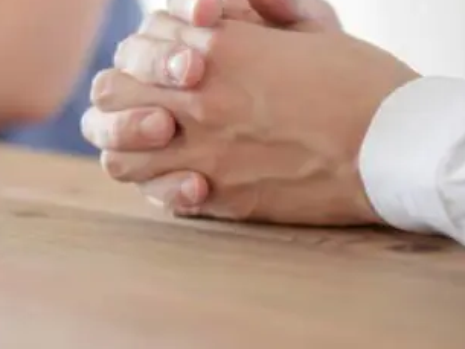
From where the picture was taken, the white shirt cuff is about 116.2 cm away.
